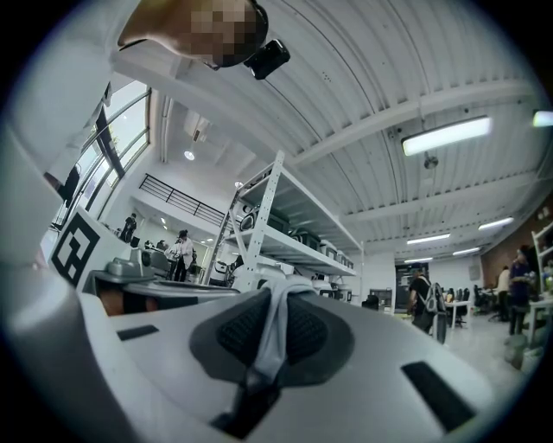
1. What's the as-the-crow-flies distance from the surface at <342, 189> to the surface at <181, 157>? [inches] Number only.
274.5
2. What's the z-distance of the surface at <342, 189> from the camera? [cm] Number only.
227.0
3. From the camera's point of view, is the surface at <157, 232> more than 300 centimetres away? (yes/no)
yes
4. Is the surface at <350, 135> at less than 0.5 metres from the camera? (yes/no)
no
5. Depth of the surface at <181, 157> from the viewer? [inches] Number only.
201.9
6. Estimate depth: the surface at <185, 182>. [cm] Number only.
506.0
